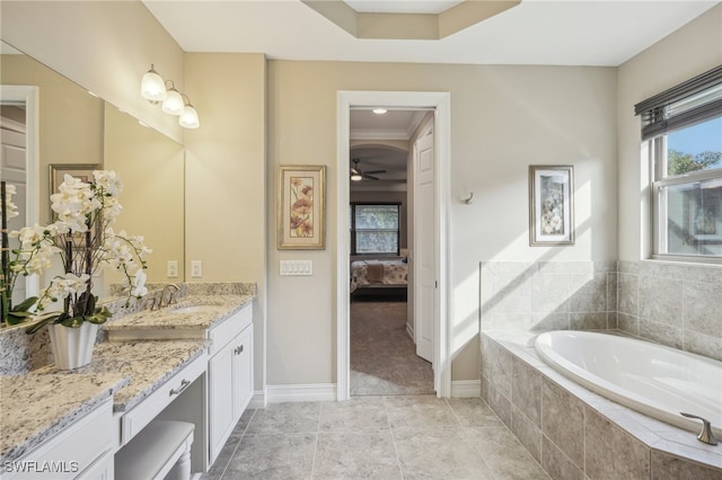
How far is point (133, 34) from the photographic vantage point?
193 cm

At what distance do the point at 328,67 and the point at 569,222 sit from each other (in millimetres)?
2389

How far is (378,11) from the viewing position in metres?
2.28

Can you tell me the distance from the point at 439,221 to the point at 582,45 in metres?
1.69

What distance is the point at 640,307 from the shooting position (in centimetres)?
247

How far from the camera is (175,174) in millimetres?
2340

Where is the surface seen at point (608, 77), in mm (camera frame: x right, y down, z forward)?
(2117, -1394, 2695)

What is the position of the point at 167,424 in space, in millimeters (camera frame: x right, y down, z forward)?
(-912, 870, 1486)

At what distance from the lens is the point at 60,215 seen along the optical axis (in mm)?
1141

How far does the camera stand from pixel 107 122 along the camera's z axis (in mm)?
1684

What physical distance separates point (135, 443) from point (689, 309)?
3275mm

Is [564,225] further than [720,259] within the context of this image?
Yes

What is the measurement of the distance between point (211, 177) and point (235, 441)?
1888 millimetres

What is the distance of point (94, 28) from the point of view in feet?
5.43

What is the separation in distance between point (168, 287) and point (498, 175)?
2.66 meters

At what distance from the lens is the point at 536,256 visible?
2.66 meters

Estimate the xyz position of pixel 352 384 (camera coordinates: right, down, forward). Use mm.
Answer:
(-75, 1289, 2803)

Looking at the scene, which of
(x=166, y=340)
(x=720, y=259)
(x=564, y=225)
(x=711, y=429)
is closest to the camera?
(x=711, y=429)

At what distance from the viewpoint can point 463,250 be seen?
262 cm

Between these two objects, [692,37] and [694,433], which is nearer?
[694,433]

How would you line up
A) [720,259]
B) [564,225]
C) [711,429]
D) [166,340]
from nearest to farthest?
1. [711,429]
2. [166,340]
3. [720,259]
4. [564,225]

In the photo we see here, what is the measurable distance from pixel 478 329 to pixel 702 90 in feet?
7.23

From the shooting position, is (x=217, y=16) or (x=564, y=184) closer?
(x=217, y=16)
